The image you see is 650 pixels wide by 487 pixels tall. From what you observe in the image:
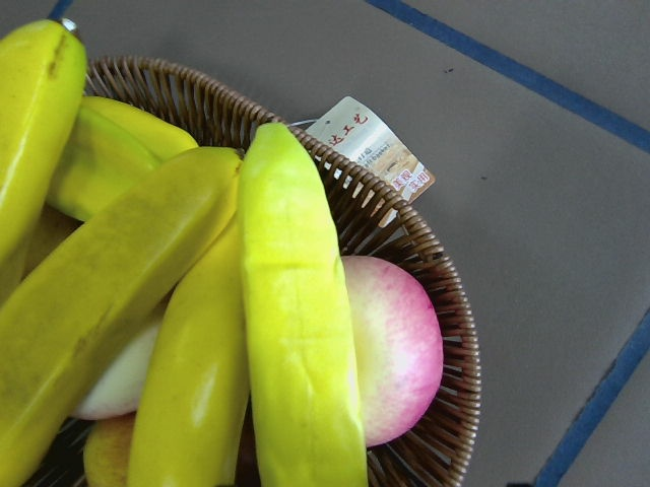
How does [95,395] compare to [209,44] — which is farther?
[209,44]

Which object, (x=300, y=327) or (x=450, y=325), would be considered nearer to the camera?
(x=300, y=327)

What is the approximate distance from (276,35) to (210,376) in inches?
8.19

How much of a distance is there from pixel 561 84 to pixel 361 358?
0.190 meters

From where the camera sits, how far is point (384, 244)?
239 mm

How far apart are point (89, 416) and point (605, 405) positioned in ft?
0.812

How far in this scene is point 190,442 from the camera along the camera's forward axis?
0.165m

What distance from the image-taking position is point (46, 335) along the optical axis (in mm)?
168

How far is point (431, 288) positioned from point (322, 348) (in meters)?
0.091

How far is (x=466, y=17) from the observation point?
26.6 centimetres

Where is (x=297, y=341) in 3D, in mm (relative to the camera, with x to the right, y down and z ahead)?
(-9, 30, 142)

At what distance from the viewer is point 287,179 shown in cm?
15.5

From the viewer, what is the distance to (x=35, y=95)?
190mm

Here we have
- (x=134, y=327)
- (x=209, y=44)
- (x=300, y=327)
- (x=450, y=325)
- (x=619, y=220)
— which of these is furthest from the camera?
(x=209, y=44)

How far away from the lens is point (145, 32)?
299 mm

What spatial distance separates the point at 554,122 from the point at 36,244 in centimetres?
26.8

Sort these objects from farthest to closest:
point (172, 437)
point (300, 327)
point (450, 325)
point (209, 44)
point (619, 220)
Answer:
point (209, 44)
point (619, 220)
point (450, 325)
point (172, 437)
point (300, 327)

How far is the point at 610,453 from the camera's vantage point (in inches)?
9.14

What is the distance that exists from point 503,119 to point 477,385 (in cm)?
14.3

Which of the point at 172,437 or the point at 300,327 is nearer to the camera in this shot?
the point at 300,327

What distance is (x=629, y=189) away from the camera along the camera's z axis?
0.797 feet

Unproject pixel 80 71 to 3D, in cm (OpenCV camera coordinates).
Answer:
(-11.0, -7.7, 21.1)

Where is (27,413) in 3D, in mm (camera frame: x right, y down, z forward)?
(-106, 61, 166)
